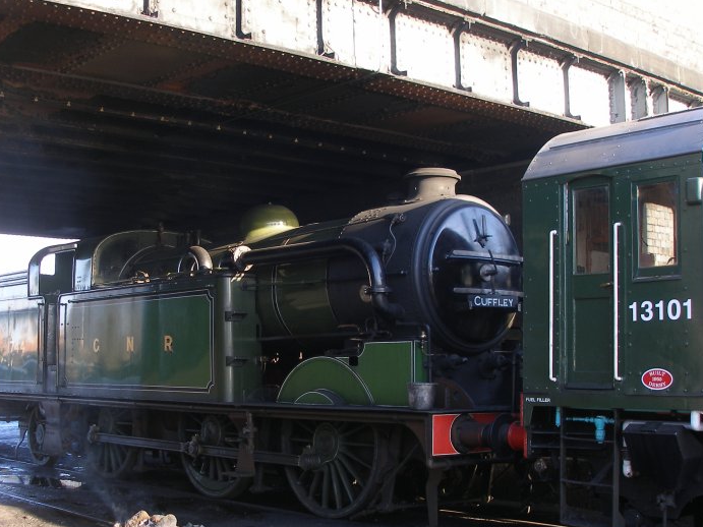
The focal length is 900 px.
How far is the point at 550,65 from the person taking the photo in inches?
464

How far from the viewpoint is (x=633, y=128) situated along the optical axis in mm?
6858

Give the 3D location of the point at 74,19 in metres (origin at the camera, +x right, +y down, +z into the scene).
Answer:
(-2.56, -2.26, 8.24)

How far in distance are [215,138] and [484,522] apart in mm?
7083

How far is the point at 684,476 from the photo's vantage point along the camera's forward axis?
6.03 m

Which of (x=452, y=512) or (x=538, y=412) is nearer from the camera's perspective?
(x=538, y=412)

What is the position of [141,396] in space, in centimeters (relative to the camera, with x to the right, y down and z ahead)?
(-262, 166, 1115)

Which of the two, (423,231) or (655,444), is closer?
(655,444)

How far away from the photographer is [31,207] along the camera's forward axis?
18808 millimetres

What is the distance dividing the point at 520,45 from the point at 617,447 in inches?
253

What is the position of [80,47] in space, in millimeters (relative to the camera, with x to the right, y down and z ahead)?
(-2839, -2268, 9339)

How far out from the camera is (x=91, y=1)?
812 cm

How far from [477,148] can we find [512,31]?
8.95ft

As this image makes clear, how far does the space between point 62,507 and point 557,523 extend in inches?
209

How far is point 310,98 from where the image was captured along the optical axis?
11.1m

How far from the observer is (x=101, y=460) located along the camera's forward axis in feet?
40.5

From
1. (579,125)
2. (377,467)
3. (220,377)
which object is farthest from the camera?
(579,125)

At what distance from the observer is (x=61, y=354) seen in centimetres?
1288

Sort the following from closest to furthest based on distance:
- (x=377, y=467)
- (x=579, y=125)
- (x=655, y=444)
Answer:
(x=655, y=444), (x=377, y=467), (x=579, y=125)

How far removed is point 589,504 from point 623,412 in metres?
0.84

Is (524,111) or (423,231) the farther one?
(524,111)

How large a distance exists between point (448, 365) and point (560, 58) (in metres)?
5.20

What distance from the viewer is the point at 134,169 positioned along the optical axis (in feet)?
50.1
